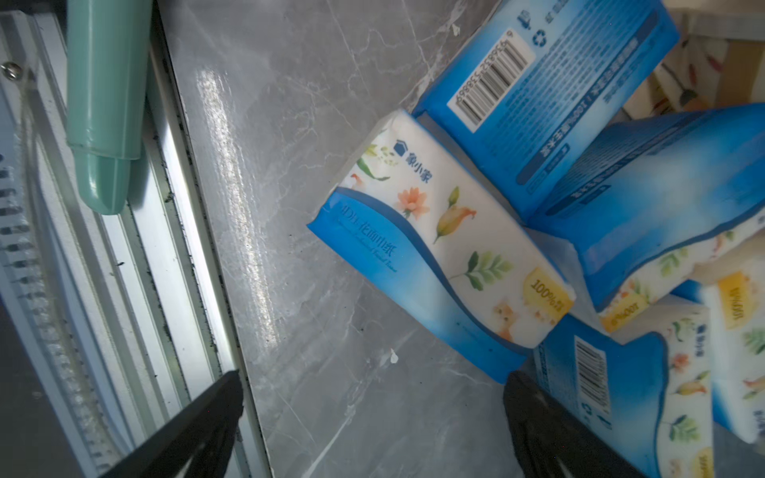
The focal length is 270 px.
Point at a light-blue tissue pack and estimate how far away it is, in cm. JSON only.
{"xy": [548, 70], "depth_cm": 13.5}
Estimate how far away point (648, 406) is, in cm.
16.4
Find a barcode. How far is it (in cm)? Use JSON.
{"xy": [476, 98], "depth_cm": 13.3}
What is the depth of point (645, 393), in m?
0.161
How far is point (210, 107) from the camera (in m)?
0.182
